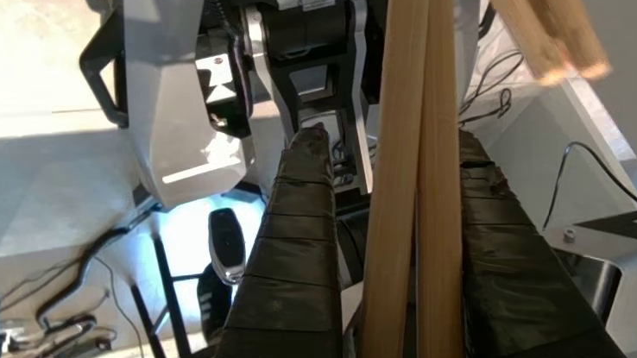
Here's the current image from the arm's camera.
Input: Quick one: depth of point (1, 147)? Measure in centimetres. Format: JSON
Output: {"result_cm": 111.3}
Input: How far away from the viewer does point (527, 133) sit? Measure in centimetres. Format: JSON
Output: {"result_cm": 163.9}
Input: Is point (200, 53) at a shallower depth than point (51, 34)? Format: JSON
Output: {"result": true}
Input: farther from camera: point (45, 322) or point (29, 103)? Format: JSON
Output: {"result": "point (45, 322)"}
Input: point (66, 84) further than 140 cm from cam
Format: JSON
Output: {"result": false}
